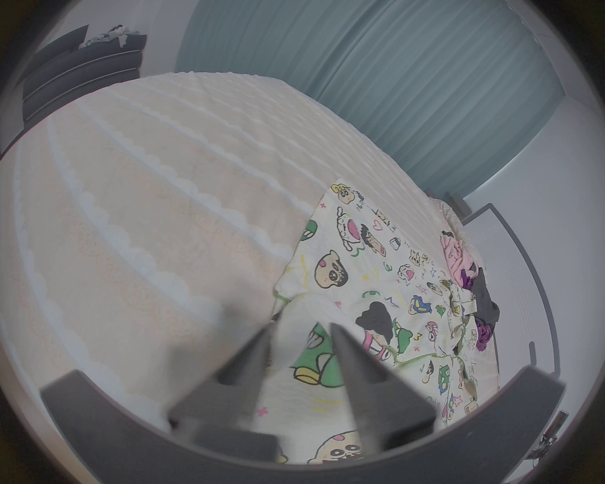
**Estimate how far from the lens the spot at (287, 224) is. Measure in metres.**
~0.171m

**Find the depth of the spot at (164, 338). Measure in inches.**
~2.8in

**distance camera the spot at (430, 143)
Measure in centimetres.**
~104.4cm

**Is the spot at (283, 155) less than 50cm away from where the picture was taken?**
yes

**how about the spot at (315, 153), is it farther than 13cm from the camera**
yes

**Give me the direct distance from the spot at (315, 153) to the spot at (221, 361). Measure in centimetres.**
~35.7cm

